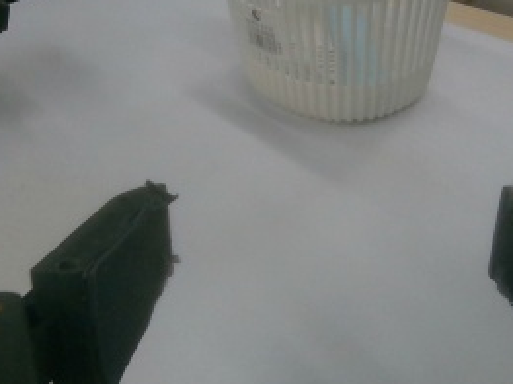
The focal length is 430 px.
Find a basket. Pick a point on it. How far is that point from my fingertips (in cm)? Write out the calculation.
Where the fingertips would meet: pixel (325, 203), depth ≈ 11.2 cm
Basket: pixel (338, 53), depth ≈ 25.3 cm
Ahead = object depth - fingertip depth = 25.3 - 11.2 = 14.1 cm
Right of the fingertips ≈ 1.9 cm
Down from the fingertips ≈ -8.1 cm
Total distance = √(ahead² + right² + down²) = √(14.1² + 1.9² + (-8.1)²) = 16.4 cm
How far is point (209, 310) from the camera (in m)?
0.195
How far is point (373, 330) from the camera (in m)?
0.183
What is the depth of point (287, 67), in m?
0.272
